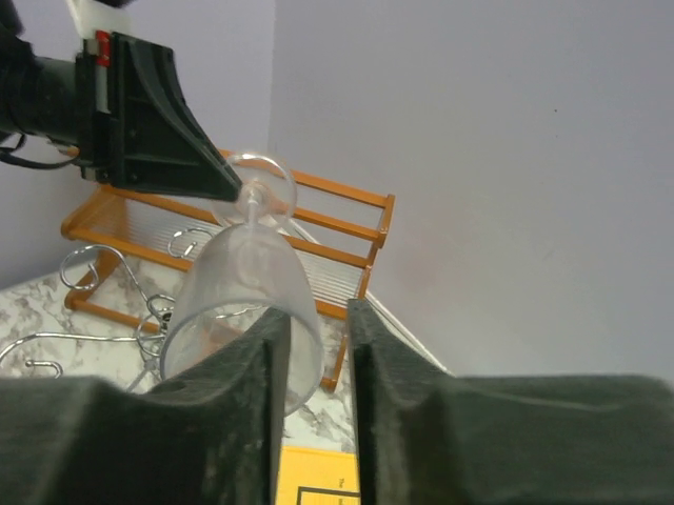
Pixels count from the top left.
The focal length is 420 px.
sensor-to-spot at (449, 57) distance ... 58.9 centimetres
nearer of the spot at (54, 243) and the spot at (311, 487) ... the spot at (311, 487)
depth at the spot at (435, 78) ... 61.5 centimetres
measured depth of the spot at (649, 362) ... 52.3 centimetres
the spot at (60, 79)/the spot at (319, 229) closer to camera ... the spot at (60, 79)
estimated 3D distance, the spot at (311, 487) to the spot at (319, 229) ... 50.9 centimetres
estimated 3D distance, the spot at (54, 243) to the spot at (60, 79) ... 63.4 centimetres
